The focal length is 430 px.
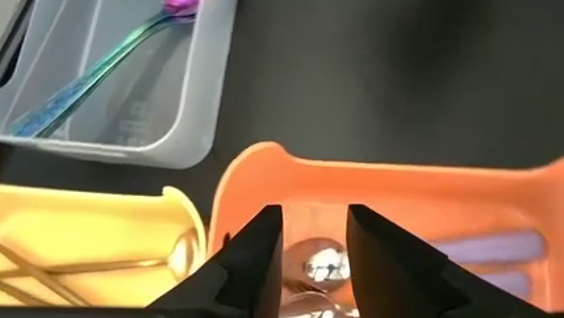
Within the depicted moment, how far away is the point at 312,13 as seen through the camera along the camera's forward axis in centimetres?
32.8

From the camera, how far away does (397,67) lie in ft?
1.012

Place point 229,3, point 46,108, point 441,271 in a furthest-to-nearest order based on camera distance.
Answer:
1. point 229,3
2. point 46,108
3. point 441,271

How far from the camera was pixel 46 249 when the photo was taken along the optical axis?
302 mm

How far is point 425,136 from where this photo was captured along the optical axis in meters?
0.294

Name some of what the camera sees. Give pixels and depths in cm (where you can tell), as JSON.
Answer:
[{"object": "iridescent spoon", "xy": [133, 38], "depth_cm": 30.9}, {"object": "clear bin", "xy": [164, 104]}]

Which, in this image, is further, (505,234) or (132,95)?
(132,95)

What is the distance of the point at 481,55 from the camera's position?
11.91 inches

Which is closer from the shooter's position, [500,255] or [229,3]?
[500,255]

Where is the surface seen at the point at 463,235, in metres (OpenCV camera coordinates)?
(0.114, 0.048, 0.269)

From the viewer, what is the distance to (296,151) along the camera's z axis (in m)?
0.303

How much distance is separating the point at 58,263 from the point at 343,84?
24.1 cm

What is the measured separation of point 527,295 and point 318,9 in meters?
0.240

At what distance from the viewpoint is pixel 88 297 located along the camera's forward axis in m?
0.291

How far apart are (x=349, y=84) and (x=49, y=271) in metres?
0.252

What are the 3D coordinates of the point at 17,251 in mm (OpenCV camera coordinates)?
(-192, 67, 305)

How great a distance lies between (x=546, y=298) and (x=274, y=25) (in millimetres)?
259

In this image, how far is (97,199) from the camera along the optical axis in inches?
10.09
